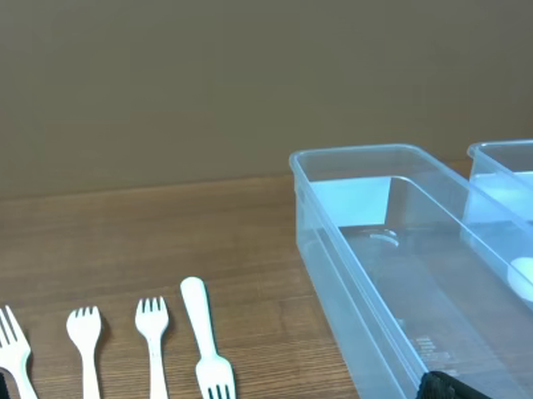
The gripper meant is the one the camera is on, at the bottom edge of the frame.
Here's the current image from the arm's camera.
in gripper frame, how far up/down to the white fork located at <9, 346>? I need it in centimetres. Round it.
down 16 centimetres
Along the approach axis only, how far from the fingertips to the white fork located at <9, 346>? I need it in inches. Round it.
about 8 inches
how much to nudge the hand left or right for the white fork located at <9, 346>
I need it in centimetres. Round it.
left 17 centimetres
